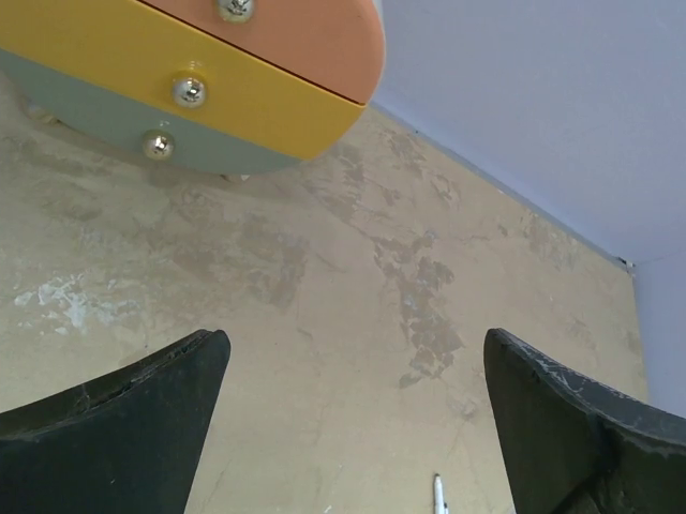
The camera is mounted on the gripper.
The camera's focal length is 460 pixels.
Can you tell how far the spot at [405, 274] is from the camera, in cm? roughly 53.8 cm
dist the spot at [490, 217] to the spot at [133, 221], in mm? roughly 479 mm
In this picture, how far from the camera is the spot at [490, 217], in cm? roughly 66.7 cm
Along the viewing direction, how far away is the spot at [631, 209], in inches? roughly 29.8 in
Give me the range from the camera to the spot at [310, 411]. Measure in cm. roughly 42.2 cm
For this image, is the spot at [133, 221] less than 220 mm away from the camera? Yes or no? no
